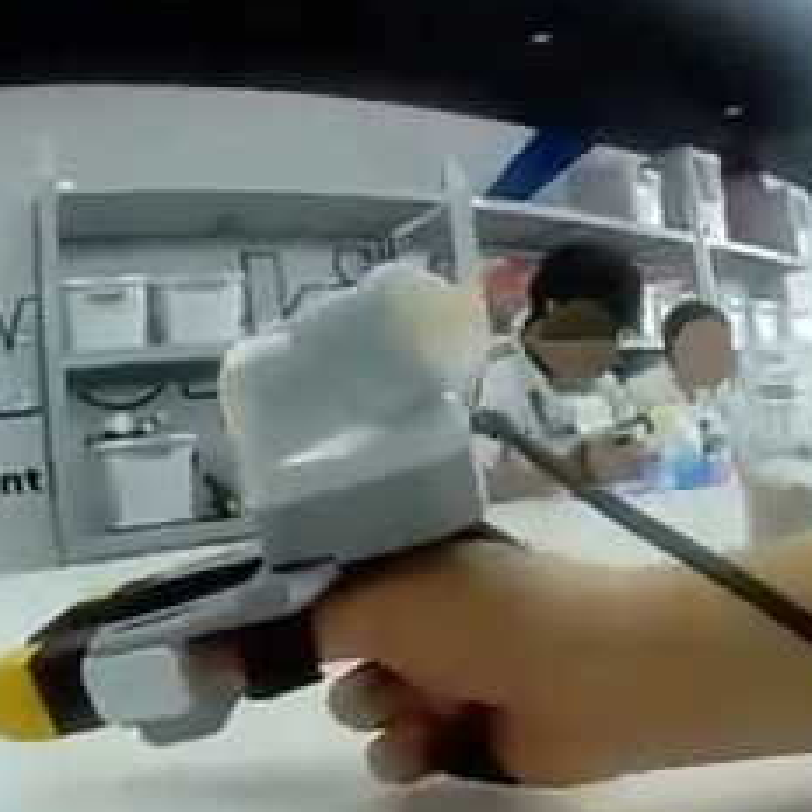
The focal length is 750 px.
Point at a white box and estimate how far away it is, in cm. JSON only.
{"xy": [141, 470], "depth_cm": 212.3}
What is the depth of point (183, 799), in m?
0.27
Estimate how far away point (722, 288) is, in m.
3.71
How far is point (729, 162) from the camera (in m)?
3.80
